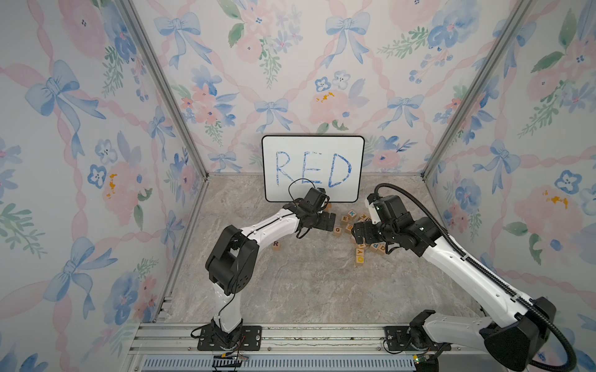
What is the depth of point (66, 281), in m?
0.526
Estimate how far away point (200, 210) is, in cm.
111.6
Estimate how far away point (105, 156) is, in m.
0.625
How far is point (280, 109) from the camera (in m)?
0.996
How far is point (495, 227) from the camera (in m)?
0.826
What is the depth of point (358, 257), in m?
0.915
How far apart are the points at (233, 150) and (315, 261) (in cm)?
67.2
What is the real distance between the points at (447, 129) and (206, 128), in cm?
109.2
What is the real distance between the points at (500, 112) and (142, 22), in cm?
123.7
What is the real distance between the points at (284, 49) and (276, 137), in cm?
30.6
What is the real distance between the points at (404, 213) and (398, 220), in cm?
2.7
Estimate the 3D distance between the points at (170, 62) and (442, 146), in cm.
119.8
